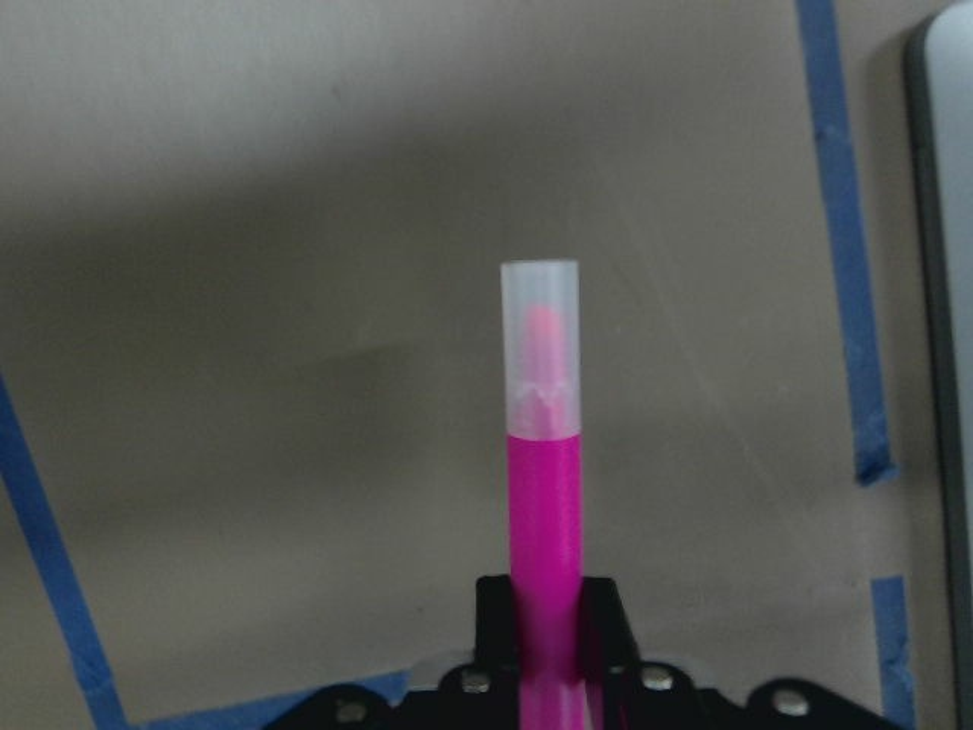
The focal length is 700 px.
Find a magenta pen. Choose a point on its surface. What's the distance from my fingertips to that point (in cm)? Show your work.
Where the fingertips would meet: at (545, 620), depth ≈ 16.0 cm
Magenta pen: at (541, 368), depth ≈ 14.0 cm
Forward = object depth - fingertip depth = 14.0 - 16.0 = -2.0 cm
Right of the fingertips ≈ -0.2 cm
Down from the fingertips ≈ -5.7 cm
Total distance = sqrt(forward^2 + right^2 + down^2) = sqrt((-2.0)^2 + (-0.2)^2 + (-5.7)^2) = 6.0 cm
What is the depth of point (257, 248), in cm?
17.6
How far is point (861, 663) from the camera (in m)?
0.200
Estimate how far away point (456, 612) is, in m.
0.196
